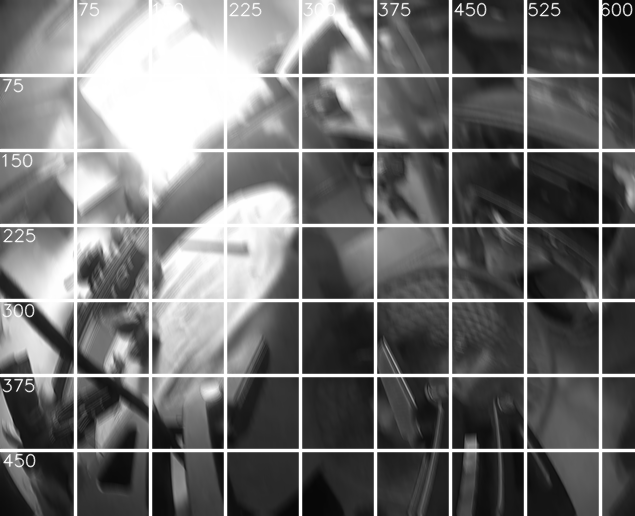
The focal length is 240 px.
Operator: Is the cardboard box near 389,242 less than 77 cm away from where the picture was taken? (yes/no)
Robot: yes
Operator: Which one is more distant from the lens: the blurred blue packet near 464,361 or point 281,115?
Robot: point 281,115
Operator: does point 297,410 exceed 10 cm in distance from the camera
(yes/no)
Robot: yes
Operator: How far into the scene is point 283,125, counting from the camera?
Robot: approximately 130.0 cm
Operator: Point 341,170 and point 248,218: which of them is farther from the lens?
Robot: point 341,170
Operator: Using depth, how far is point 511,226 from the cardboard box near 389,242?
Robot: approximately 24.9 cm
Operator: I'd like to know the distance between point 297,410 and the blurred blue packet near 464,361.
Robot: approximately 19.5 cm
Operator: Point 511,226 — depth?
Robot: approximately 30.9 cm
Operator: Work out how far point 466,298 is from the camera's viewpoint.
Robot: approximately 23.5 cm
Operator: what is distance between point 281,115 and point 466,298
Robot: approximately 151.9 cm
